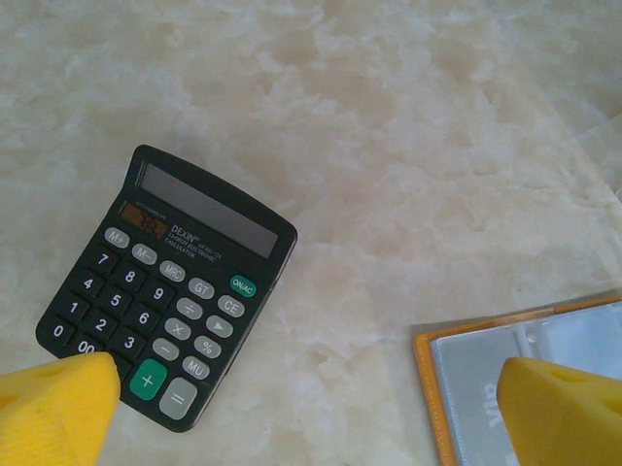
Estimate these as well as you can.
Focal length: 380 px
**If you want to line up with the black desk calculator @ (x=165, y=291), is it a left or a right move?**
left

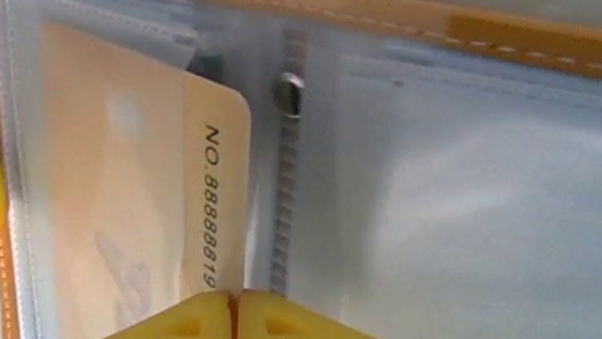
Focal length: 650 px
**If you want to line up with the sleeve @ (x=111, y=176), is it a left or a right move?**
left

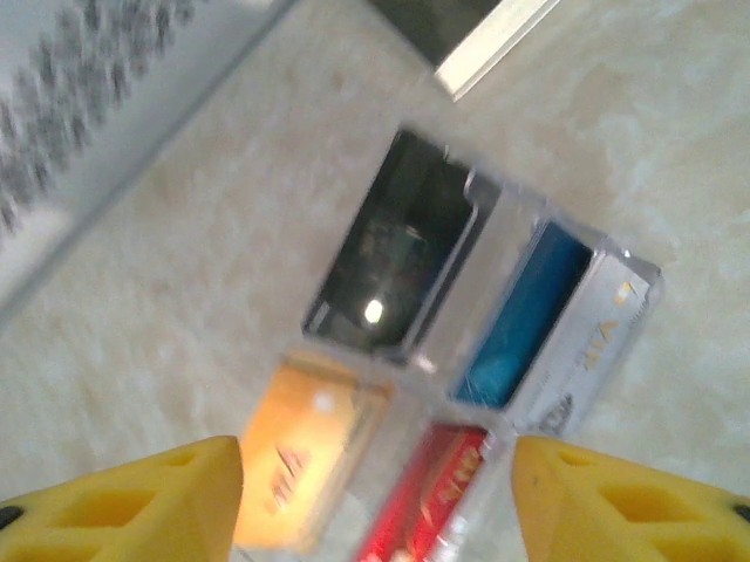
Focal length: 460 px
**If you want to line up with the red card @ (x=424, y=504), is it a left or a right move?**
right

